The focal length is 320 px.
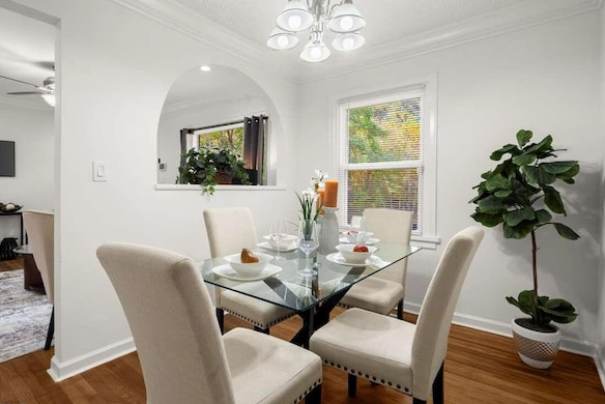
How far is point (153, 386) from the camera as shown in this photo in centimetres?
103

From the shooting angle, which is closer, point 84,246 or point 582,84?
point 84,246

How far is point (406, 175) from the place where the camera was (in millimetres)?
3186

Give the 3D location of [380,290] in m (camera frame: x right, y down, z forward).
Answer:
(0.51, 0.59, 2.16)

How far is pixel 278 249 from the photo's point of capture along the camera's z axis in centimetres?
194

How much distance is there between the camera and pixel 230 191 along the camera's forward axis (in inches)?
117

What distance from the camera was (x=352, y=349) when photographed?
1.35m

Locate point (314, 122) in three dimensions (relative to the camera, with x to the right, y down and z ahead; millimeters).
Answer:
(127, -893, 3665)

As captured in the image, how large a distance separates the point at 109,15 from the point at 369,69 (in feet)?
7.49

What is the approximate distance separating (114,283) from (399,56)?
9.98 ft

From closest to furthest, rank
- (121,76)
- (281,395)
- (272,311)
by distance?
(281,395) → (272,311) → (121,76)

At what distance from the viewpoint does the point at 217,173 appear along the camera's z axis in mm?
2934

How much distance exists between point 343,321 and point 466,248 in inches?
28.4

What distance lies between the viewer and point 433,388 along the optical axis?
4.79 feet

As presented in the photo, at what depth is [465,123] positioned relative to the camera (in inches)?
110

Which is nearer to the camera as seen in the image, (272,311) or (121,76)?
(272,311)

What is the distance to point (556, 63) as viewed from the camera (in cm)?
245

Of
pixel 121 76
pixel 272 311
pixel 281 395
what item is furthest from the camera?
pixel 121 76

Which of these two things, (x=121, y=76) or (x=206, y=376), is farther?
(x=121, y=76)

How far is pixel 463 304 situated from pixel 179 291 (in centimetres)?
271

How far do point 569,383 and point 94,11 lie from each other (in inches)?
146

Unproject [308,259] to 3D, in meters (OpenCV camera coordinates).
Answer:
(0.03, 0.34, 1.90)

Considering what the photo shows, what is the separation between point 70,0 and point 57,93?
0.57 m
